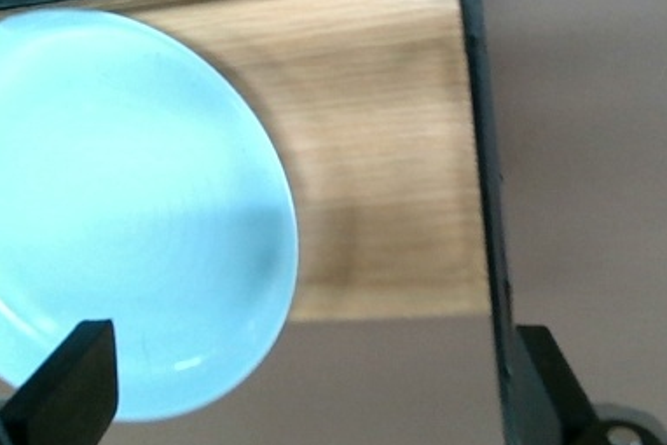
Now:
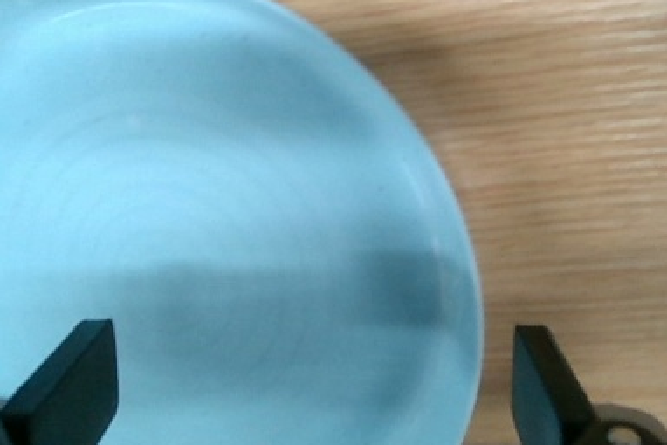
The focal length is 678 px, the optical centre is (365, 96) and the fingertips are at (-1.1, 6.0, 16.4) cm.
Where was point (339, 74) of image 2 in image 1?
[213, 82]
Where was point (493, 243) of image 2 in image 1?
[315, 185]
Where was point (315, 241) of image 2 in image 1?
[204, 186]
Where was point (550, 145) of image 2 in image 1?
[347, 123]
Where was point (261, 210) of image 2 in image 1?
[172, 165]
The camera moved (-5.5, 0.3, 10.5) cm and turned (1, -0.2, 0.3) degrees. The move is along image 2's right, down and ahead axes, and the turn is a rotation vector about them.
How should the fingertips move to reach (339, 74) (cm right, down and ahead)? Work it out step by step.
Match in image 1: (213, 82)
Lens distortion: small
Corrected for the turn = (213, 82) rotated by (-1, 0.2, -0.3) degrees = (215, 95)
Disparity in x = 215 - 339 = -124 px
Pixels from centre = 215 - 365 = -150 px
Depth = (focal length * move right - pixels from centre * move ahead) / disparity = (678 * (-5.5) - (-150) * 10.5) / (-124) = (-3729 - (-1575)) / (-124) = -2154 / (-124) = 17.4 cm
Right of the camera = (x - centre x) * depth / focal length = (339 - 365) * 17.4 / 678 = -0.7 cm
Down from the camera = (y - centre y) * depth / focal length = (74 - 96) * 17.4 / 678 = -0.6 cm
From the fingertips = (right, down, depth) - fingertips = (-0.7, -0.6, 17.4) - (-1.1, 6.0, 16.4) = (0.4, -6.6, 1.0) cm
If I closed now, would that point be between the fingertips? no
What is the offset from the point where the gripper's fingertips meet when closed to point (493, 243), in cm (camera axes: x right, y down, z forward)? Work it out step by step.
Match in image 1: (315, 185)
Lens distortion: small
Corrected for the turn = (315, 185) rotated by (-1, 0.2, -0.3) degrees = (318, 197)
Disparity in x = 318 - 493 = -175 px
Pixels from centre = 318 - 365 = -47 px
Depth = (focal length * move right - pixels from centre * move ahead) / disparity = (678 * (-5.5) - (-47) * 10.5) / (-175) = (-3729 - (-493.5)) / (-175) = -3235.5 / (-175) = 18.5 cm
Right of the camera = (x - centre x) * depth / focal length = (493 - 365) * 18.5 / 678 = 3.5 cm
Down from the camera = (y - centre y) * depth / focal length = (243 - 96) * 18.5 / 678 = 4.0 cm
From the fingertips = (right, down, depth) - fingertips = (3.5, 4.0, 18.5) - (-1.1, 6.0, 16.4) = (4.6, -2.0, 2.1) cm
If I closed now, would that point be between the fingertips? no
